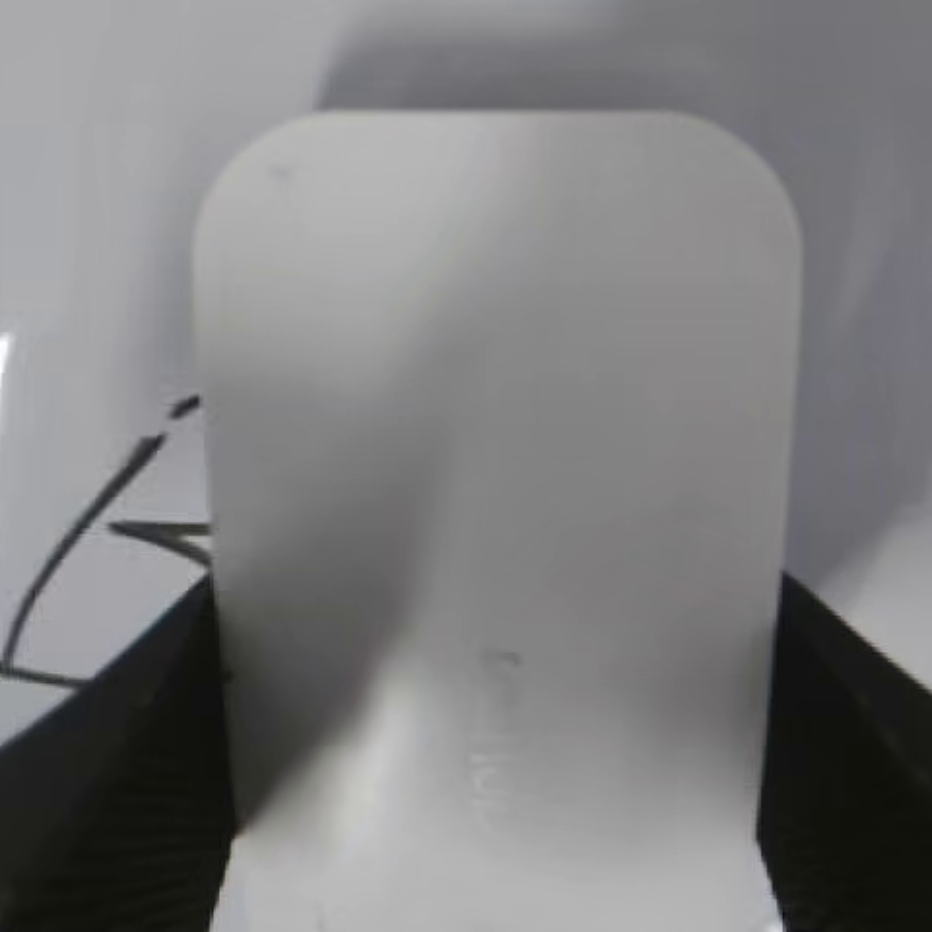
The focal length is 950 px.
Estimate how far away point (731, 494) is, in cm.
10.0
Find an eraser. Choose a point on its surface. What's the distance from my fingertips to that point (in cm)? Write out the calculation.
Where the fingertips would meet: at (494, 630), depth ≈ 12.1 cm
Eraser: at (501, 488), depth ≈ 10.0 cm
Ahead = object depth - fingertip depth = 10.0 - 12.1 = -2.1 cm
Right of the fingertips ≈ 0.1 cm
Down from the fingertips ≈ -1.9 cm
Distance = sqrt(ahead^2 + right^2 + down^2) = sqrt((-2.1)^2 + 0.1^2 + (-1.9)^2) = 2.8 cm
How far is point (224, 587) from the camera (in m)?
0.103
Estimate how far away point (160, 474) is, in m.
0.141
